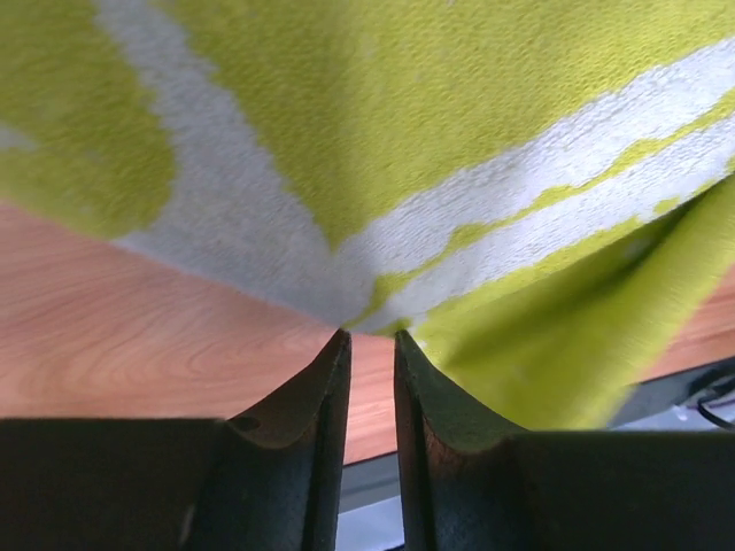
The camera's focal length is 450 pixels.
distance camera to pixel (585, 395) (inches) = 5
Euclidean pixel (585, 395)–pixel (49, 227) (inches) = 6
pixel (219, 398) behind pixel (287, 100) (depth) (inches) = 4
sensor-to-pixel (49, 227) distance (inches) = 3
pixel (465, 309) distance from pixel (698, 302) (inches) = 3
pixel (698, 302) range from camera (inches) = 5
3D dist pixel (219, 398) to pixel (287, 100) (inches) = 5
